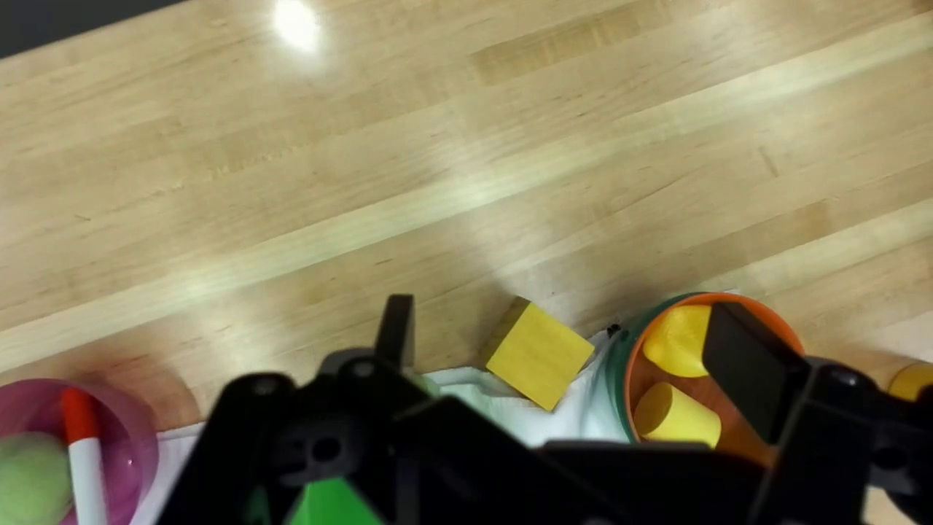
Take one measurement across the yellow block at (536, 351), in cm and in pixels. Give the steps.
True size ≈ 5.1 cm
Opposite edges: (512, 387), (558, 320)
Size in pixels = √((558 − 512)² + (387 − 320)²) = 81 px
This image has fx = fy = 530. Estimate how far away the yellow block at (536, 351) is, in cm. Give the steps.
Depth = focal length × true size / size in pixels = 530 × 5.1 / 81 = 33.4 cm
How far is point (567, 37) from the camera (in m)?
0.397
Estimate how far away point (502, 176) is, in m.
0.392
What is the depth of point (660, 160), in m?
0.399
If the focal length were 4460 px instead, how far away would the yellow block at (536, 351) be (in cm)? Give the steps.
Depth = focal length × true size / size in pixels = 4460 × 5.1 / 81 = 280.8 cm
